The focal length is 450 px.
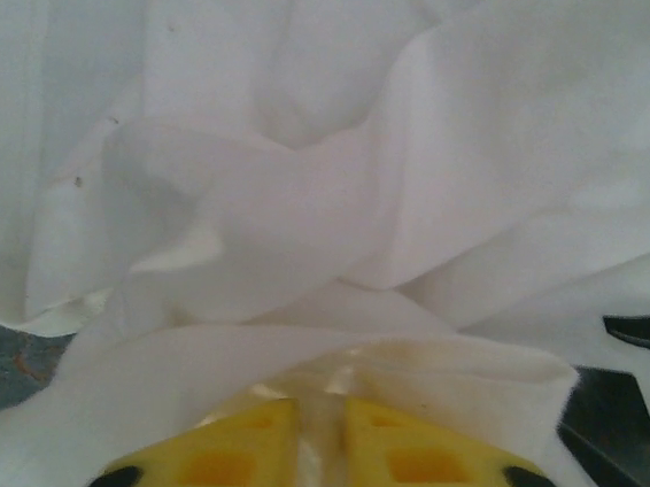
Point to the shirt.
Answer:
(350, 151)

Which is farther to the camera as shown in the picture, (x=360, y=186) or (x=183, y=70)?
(x=183, y=70)

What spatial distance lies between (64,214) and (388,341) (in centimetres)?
10.9

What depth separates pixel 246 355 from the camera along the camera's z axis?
0.264 ft

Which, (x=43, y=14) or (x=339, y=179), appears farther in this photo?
(x=43, y=14)

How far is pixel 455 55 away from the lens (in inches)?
3.95

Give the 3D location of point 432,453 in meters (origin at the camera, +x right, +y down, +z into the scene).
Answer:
(0.017, 0.033, 0.071)

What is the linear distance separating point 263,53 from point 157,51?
0.104ft

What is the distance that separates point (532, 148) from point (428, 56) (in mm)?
32

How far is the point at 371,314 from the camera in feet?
0.29

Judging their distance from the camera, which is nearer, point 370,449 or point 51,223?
point 370,449

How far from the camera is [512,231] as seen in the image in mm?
99

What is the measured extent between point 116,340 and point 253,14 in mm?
90

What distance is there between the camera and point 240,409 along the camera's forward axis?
8.3 centimetres

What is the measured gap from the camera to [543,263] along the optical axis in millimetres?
99

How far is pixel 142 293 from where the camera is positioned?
0.288ft

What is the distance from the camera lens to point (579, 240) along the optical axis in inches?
3.80

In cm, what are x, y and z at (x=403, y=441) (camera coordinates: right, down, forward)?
(1.3, 3.2, 7.2)
